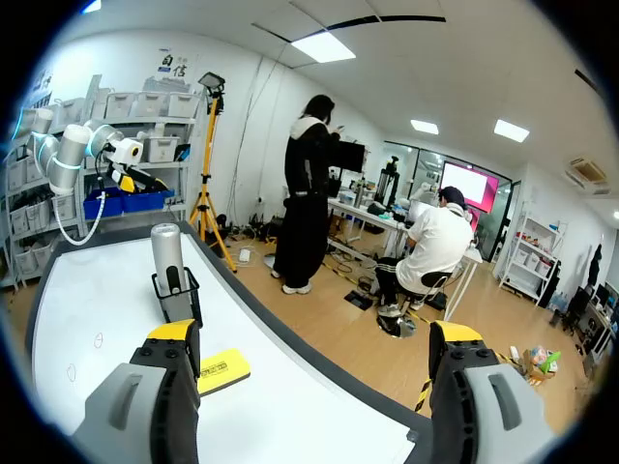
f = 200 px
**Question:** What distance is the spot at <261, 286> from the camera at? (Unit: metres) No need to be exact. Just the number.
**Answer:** 1.75

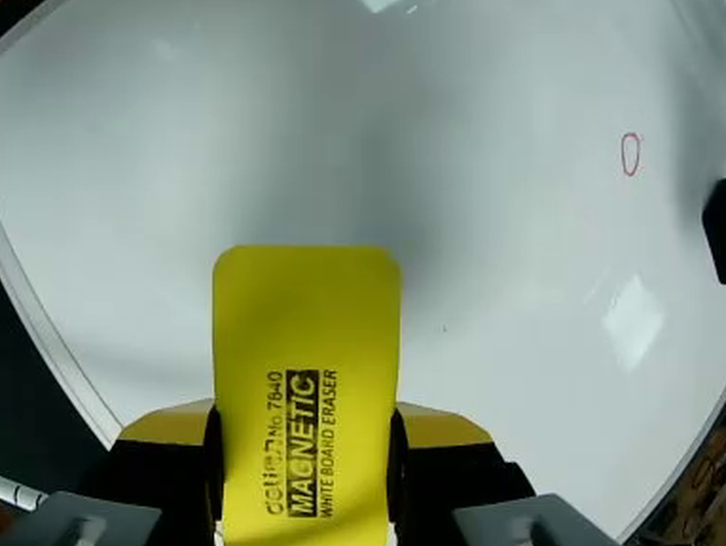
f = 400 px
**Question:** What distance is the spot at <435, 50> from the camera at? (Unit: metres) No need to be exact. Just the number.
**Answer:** 0.20

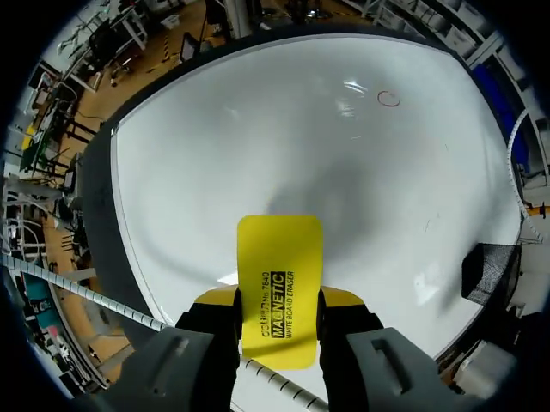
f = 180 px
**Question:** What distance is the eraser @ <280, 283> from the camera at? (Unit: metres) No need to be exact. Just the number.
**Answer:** 0.09

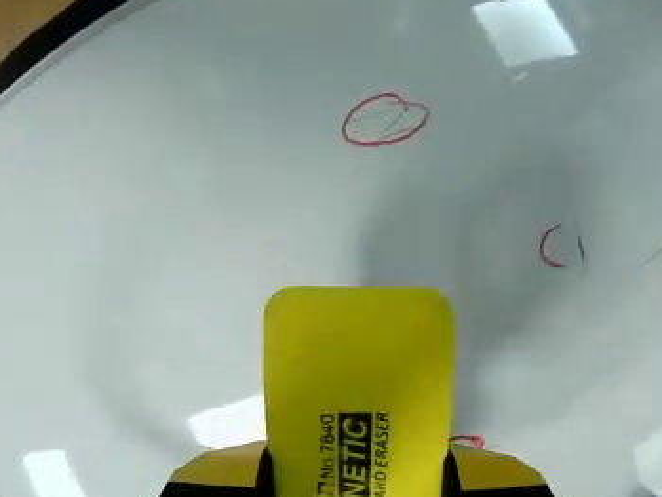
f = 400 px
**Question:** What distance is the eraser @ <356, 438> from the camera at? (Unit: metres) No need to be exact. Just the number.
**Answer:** 0.09

